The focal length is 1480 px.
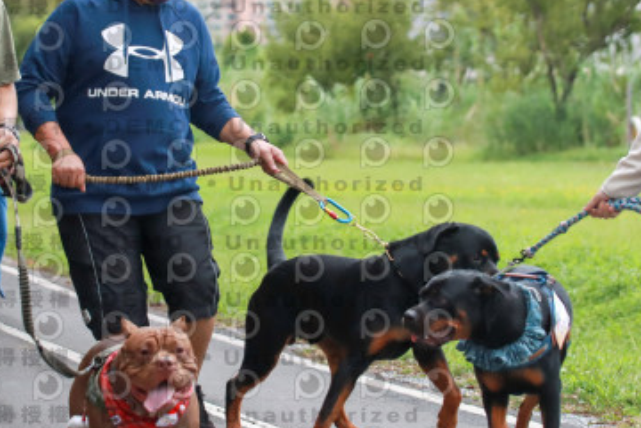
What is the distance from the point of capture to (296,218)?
19.5m

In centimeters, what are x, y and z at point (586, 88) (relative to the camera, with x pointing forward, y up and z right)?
(3729, 314, 664)

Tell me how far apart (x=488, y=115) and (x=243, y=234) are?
1882cm

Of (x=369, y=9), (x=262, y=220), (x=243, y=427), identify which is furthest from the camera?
(x=369, y=9)

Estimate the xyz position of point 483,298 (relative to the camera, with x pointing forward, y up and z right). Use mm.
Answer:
(5819, -329, 633)

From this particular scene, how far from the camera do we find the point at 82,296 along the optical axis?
21.3ft

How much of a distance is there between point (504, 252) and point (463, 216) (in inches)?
173

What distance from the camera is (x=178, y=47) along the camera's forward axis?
656 centimetres

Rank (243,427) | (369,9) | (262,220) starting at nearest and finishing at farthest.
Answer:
(243,427) → (262,220) → (369,9)

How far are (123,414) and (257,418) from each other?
2393 mm

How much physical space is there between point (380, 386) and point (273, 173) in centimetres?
247

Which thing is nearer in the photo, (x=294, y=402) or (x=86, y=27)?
(x=86, y=27)

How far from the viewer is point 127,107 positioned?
641 centimetres

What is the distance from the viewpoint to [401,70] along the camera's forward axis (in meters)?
37.0

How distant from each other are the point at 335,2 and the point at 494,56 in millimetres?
4856

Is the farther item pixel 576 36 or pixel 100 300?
pixel 576 36

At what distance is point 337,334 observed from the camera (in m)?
6.55

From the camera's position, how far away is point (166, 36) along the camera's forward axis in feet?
21.4

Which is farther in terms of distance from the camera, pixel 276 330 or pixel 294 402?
pixel 294 402

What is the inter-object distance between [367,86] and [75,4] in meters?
30.7

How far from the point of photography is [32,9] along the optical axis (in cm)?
3228

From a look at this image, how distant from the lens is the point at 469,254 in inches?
247

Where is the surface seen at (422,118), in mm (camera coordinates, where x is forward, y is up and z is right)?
(35423, 2269, 2435)
